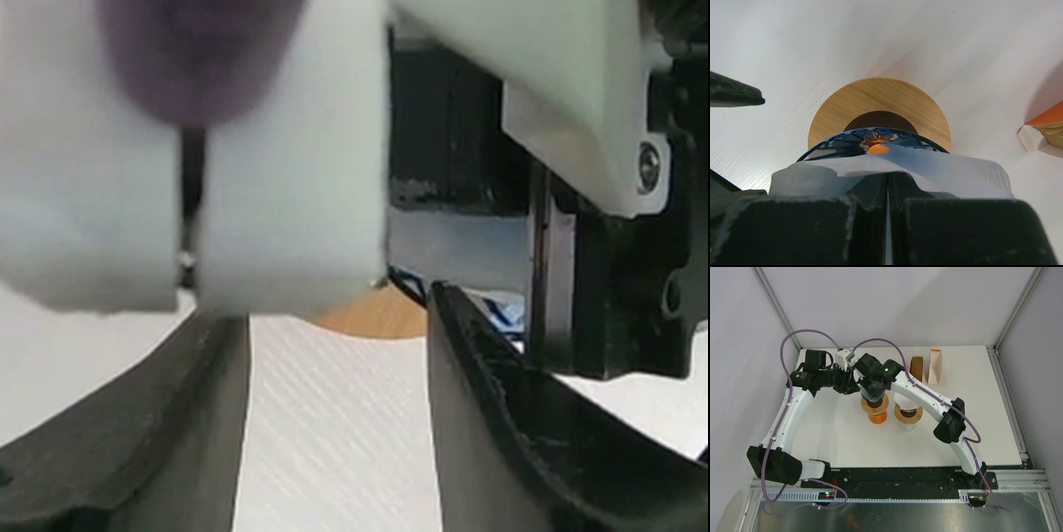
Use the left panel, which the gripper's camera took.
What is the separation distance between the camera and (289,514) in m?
0.400

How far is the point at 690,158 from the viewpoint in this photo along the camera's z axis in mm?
105

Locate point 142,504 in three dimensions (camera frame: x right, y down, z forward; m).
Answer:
(-0.017, 0.019, 0.076)

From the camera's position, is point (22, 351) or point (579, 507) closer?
point (579, 507)

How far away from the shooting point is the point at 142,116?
61 millimetres

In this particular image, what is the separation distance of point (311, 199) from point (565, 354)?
54 millimetres

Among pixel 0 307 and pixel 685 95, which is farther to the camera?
pixel 0 307

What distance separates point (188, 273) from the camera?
6.4 cm

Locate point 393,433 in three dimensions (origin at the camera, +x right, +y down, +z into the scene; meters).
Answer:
(0.018, 0.073, 0.412)

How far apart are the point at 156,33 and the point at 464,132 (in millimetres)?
54

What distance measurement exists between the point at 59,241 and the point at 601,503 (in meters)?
0.042

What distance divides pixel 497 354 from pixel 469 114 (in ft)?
0.096

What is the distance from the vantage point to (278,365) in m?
0.395

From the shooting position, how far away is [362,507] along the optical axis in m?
0.409

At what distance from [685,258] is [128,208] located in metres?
0.069

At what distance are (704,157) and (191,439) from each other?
0.220 feet

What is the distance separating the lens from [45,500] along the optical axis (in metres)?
0.069

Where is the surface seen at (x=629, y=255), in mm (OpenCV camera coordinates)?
(31, -1, 105)

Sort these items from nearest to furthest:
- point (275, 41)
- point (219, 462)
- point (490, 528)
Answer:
point (275, 41)
point (490, 528)
point (219, 462)

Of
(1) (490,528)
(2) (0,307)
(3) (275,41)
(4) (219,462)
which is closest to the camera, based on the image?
(3) (275,41)

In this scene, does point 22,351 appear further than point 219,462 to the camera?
Yes

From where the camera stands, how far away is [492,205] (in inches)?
4.28

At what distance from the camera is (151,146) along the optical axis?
0.201 feet
